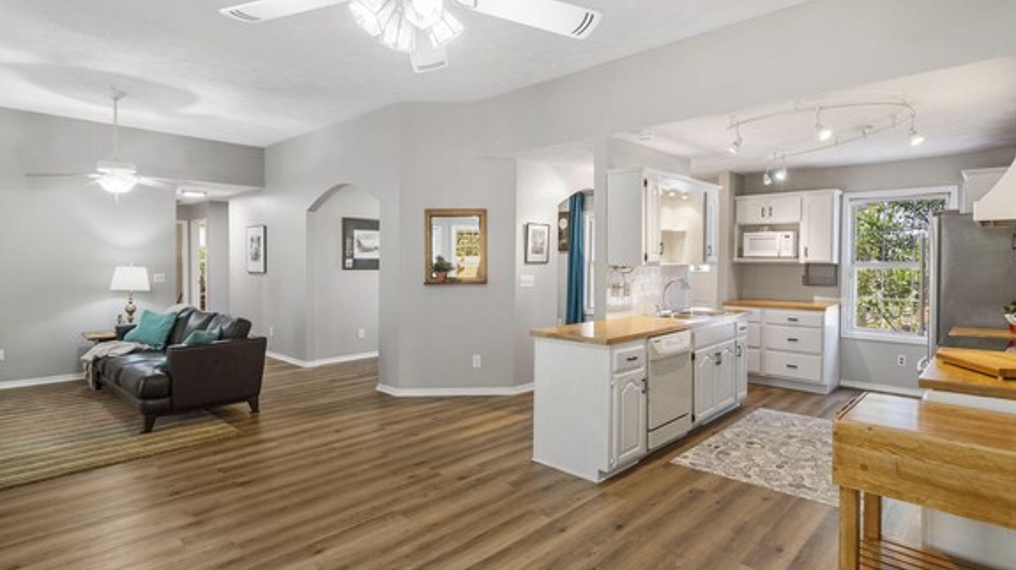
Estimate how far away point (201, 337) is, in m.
4.50
